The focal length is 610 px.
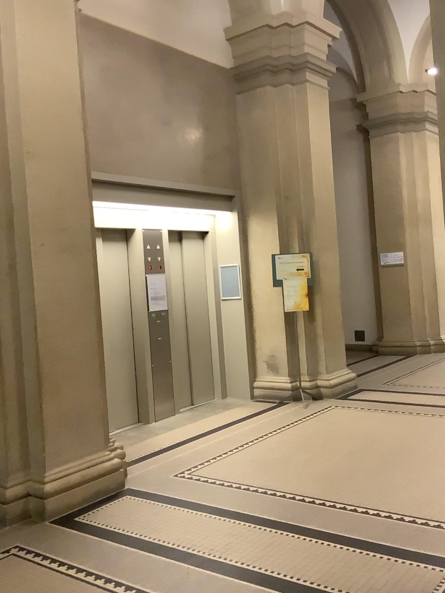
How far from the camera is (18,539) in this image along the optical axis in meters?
3.92

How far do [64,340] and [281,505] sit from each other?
1949 mm

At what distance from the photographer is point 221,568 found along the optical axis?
3320 millimetres

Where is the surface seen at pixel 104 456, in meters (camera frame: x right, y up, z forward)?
(-0.90, -1.22, 4.70)

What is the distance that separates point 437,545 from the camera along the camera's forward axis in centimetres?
334

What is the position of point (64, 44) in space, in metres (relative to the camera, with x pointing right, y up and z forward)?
(-1.23, 1.97, 4.68)

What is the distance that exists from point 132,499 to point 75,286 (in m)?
1.62

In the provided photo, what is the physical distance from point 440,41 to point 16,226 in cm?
306

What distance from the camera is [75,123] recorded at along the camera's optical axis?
471cm

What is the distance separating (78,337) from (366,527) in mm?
2424

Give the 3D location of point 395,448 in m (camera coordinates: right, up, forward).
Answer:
(1.42, -1.25, 5.01)

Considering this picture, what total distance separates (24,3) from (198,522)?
3786 millimetres

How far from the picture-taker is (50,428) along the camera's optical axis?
4475 millimetres

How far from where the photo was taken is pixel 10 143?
4.26 meters

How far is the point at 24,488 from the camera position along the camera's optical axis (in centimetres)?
428

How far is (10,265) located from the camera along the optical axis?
435 cm

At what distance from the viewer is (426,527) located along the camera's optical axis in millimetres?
3549
